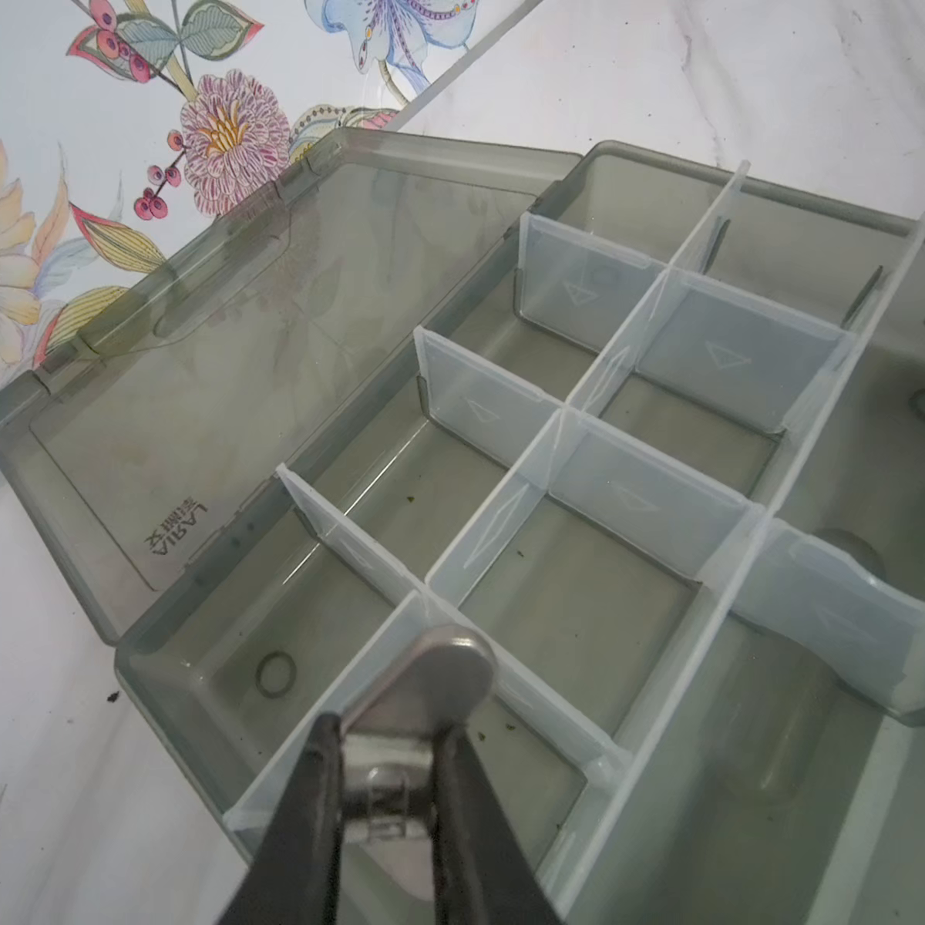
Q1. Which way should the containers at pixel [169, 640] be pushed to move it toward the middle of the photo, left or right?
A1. Right.

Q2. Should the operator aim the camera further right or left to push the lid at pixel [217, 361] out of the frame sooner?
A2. Right.

